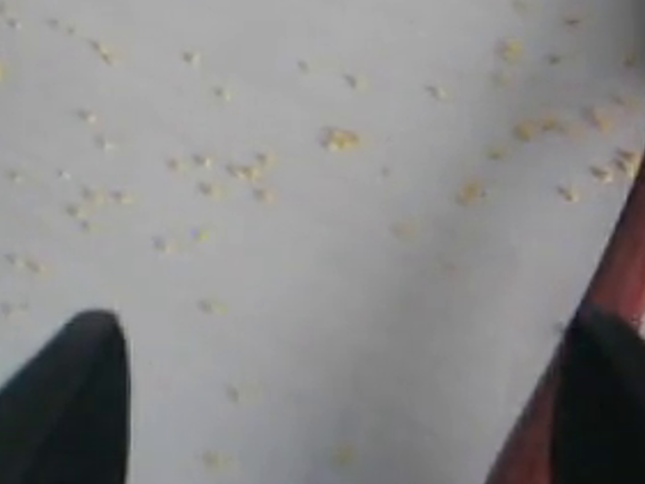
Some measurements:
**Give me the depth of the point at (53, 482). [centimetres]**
9.2 centimetres.

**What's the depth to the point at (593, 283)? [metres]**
0.170 metres.

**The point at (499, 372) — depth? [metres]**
0.177 metres.

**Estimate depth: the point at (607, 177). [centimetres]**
18.4 centimetres.

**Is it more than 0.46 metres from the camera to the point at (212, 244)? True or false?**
False.

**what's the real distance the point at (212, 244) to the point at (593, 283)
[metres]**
0.061 metres.

